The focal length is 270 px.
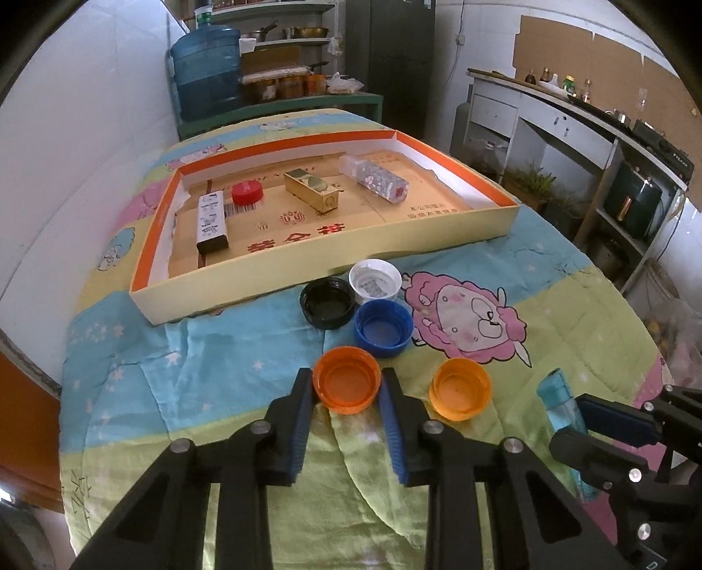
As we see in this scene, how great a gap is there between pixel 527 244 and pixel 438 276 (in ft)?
0.397

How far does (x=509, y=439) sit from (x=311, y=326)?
4.43 inches

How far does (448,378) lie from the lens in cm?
12.3

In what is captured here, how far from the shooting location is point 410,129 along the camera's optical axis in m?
1.882

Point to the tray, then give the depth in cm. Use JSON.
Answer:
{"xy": [316, 263], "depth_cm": 15.7}

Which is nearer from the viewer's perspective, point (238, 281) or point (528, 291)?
point (238, 281)

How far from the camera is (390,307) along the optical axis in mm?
144

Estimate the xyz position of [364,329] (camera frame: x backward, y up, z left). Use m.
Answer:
(-0.141, -0.012, -0.009)

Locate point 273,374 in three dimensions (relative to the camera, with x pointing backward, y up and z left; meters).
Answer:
(-0.128, -0.034, 0.037)

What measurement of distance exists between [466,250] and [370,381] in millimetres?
131

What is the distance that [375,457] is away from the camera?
0.104 meters

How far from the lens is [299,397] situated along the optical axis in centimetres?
9.6

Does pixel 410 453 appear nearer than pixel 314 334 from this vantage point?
Yes

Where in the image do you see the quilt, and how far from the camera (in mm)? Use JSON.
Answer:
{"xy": [220, 351], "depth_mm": 134}

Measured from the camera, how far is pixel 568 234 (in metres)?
0.874

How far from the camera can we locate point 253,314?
149mm

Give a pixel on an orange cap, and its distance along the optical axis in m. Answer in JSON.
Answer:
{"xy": [347, 386], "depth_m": 0.121}

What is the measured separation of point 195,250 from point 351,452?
0.182m

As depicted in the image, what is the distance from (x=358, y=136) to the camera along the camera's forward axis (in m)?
0.311

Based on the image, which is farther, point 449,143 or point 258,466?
point 449,143
